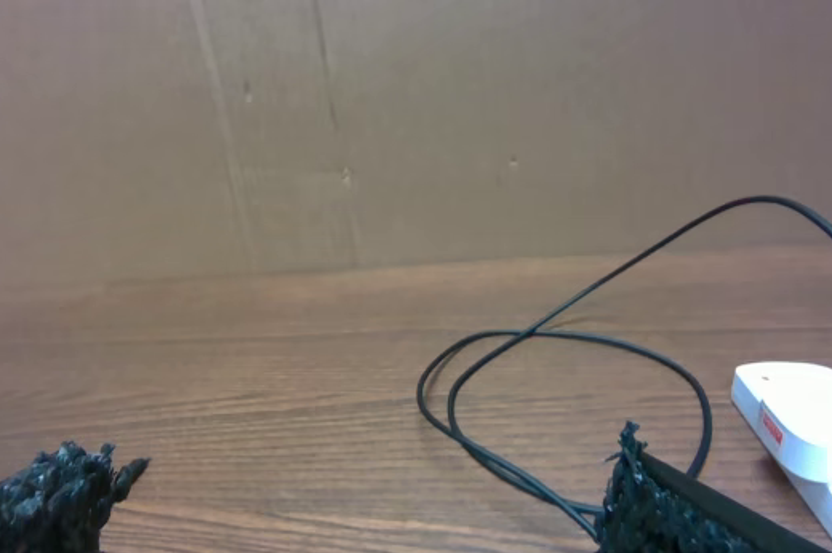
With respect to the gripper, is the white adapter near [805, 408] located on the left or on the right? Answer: right
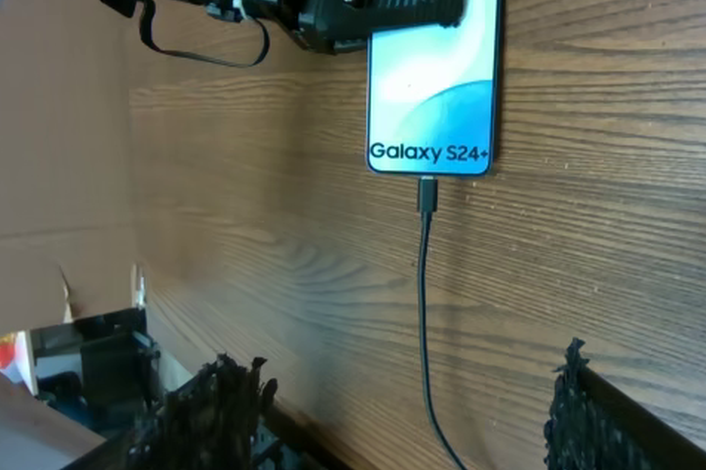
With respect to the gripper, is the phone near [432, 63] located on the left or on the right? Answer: right
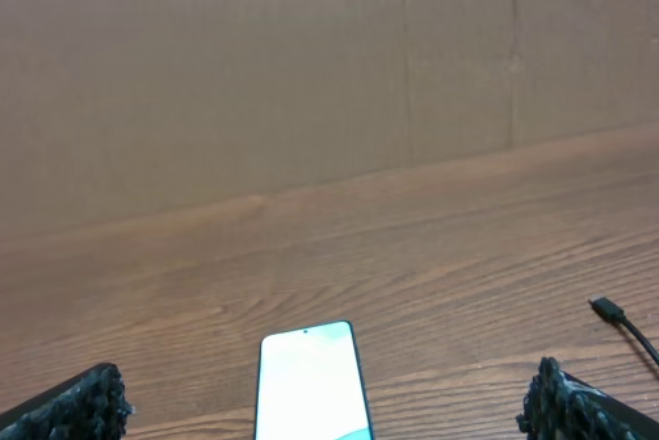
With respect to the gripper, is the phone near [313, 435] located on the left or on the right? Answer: left
